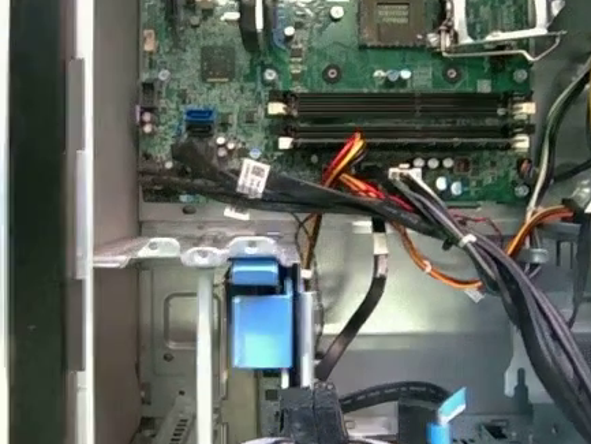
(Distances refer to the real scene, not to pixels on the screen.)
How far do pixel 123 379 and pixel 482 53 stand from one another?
11.11 inches

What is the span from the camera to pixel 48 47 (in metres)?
0.175

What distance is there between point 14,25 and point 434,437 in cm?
19.5

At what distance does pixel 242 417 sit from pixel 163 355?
0.523 ft

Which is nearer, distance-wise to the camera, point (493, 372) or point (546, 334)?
point (546, 334)

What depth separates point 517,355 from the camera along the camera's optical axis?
30.2 centimetres

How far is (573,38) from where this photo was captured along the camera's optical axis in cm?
30.6

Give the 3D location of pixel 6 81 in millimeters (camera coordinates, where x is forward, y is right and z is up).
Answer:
(175, -97, 47)

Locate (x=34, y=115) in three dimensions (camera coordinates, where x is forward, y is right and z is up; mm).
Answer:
(176, -87, 36)

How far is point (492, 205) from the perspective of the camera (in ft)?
1.143

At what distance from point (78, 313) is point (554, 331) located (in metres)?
0.209

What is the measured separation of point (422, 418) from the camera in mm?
187

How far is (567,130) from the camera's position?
13.66 inches

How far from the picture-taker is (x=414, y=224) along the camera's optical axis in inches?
11.18

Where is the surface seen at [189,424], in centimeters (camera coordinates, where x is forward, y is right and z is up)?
(32.8, -6.4, -12.0)

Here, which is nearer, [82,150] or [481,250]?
[82,150]

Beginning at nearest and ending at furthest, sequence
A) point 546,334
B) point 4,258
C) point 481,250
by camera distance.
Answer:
point 4,258
point 546,334
point 481,250

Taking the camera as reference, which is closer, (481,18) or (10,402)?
(10,402)

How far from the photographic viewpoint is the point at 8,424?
181 millimetres

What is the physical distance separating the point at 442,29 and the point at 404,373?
22.0cm

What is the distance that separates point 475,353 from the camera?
36.3 centimetres

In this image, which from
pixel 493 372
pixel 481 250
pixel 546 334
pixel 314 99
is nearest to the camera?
pixel 546 334

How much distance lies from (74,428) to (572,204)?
0.912 feet
